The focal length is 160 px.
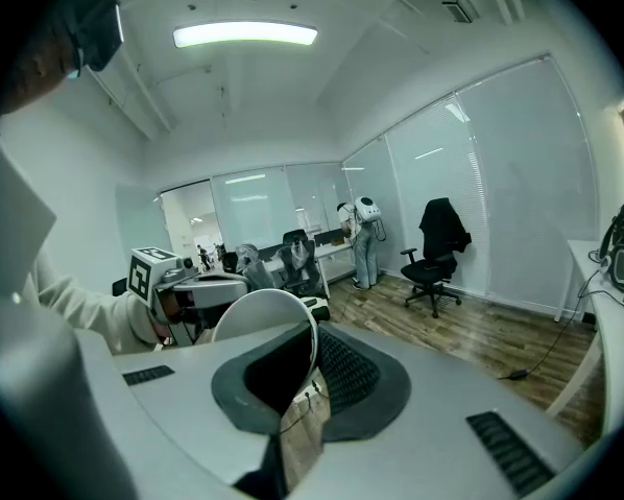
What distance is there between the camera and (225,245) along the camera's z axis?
234.9 cm

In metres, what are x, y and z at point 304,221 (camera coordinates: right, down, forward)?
(-0.140, -0.501, 2.771)

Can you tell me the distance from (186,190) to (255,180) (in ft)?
3.795

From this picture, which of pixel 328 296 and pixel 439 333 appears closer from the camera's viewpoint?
pixel 439 333

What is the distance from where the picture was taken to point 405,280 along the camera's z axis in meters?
2.312

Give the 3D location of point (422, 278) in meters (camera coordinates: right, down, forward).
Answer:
(1.144, 0.297, 1.428)

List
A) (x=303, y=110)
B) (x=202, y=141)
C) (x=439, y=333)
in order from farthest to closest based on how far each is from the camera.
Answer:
(x=303, y=110) > (x=202, y=141) > (x=439, y=333)

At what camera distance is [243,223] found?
240.7cm

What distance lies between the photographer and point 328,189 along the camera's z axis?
2879 mm

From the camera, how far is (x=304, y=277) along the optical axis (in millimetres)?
2111

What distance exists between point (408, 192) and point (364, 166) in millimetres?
969

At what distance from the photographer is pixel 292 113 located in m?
2.418

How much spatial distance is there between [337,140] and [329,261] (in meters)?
2.463

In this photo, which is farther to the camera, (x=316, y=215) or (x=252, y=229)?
(x=316, y=215)

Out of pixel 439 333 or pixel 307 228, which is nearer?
pixel 439 333

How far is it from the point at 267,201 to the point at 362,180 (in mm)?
1716

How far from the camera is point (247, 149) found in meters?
2.267

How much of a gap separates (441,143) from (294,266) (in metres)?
2.329

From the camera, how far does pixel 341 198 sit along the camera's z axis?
3.002 meters

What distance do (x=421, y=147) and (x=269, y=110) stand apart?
102.51 inches

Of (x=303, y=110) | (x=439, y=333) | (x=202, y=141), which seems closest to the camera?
(x=439, y=333)

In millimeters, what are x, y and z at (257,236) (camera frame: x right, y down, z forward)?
(-898, -220, 2501)

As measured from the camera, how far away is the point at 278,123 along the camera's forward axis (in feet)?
7.753
